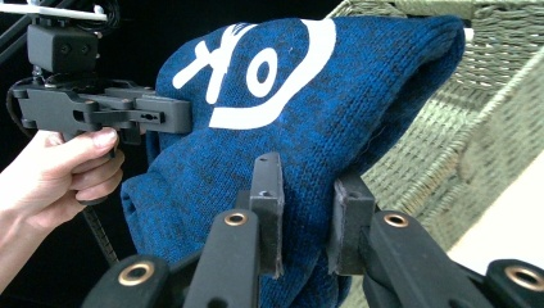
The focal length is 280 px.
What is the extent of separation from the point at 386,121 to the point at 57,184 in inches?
9.67

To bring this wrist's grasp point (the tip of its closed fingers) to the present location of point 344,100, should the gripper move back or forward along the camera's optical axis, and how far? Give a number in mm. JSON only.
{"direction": "back", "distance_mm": 23}

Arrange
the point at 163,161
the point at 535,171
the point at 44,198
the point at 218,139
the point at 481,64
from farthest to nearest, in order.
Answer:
the point at 481,64 → the point at 535,171 → the point at 44,198 → the point at 163,161 → the point at 218,139

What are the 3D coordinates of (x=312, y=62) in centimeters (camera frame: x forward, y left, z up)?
(11.9, -1.8, 3.9)

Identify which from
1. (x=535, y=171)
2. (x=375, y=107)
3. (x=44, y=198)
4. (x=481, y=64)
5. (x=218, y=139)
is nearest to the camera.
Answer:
(x=375, y=107)

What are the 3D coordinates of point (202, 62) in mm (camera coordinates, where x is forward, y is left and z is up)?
(199, 50, 65)

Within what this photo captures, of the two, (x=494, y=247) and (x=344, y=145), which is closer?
(x=344, y=145)

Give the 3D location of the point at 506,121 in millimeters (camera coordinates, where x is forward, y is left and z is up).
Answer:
(203, -172, 24)

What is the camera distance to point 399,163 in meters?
0.327

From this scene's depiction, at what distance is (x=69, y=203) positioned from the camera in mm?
246

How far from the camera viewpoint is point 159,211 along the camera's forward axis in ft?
0.550

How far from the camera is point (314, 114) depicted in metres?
0.098

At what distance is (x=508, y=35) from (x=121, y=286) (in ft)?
1.153

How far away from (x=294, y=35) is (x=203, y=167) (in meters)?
0.087

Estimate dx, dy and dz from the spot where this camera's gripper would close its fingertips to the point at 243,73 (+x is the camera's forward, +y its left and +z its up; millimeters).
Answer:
(56, 26, 55)

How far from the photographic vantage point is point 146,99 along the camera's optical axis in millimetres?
201

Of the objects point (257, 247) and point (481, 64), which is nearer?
point (257, 247)

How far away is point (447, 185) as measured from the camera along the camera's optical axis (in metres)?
0.206

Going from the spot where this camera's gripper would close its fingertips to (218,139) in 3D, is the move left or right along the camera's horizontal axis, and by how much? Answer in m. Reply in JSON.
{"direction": "left", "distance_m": 0.040}

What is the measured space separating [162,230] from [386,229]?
5.15 inches

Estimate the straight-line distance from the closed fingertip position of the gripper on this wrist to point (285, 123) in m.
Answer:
0.020

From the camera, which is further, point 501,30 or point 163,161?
point 501,30

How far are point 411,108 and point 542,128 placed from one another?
220mm

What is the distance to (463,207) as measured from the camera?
0.228m

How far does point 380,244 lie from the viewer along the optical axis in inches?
2.58

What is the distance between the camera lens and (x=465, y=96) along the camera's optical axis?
334 mm

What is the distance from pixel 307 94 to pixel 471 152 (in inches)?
6.06
